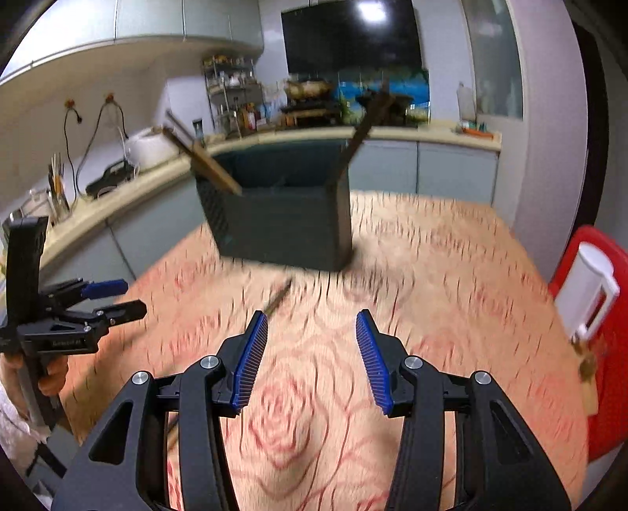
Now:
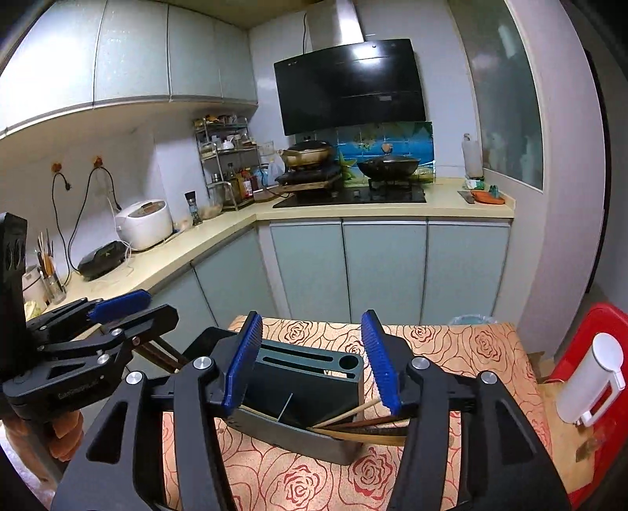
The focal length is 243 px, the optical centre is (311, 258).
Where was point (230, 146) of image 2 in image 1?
[237, 82]
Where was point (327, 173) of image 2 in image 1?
[326, 105]
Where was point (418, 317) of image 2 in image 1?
hidden
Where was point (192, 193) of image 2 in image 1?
[199, 122]
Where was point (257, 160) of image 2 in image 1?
[261, 98]
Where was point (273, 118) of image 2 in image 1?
[277, 64]
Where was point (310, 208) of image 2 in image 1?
[310, 131]
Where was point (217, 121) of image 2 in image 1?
[225, 61]
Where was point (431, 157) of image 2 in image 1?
[426, 99]
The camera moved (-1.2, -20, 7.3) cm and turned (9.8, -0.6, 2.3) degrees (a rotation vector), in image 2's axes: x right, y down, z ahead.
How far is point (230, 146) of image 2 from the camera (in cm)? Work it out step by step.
In image 1: (237, 82)
Lens distortion: too large to triangulate
Depth ≈ 129.1 cm
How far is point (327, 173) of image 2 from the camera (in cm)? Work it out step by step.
In image 1: (326, 105)
Lens distortion: too large to triangulate
Depth ≈ 113.7 cm
